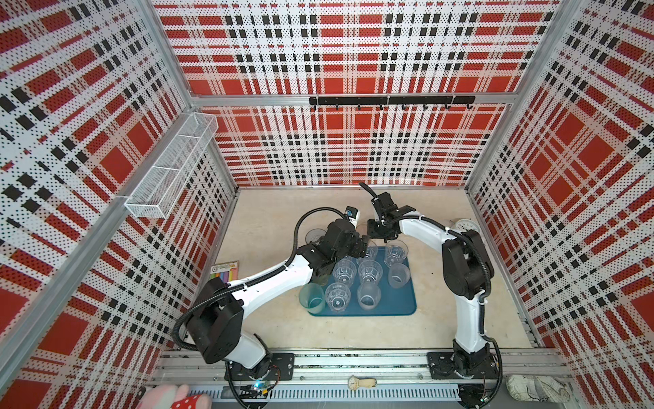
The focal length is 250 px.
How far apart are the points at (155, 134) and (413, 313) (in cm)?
99.5
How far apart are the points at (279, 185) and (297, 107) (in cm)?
44.1
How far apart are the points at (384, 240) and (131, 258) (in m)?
0.734
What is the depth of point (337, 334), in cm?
81.8
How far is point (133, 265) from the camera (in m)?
0.676
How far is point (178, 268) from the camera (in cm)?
86.3
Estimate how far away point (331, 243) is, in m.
0.616
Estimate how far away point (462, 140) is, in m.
1.083
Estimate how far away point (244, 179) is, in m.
1.233
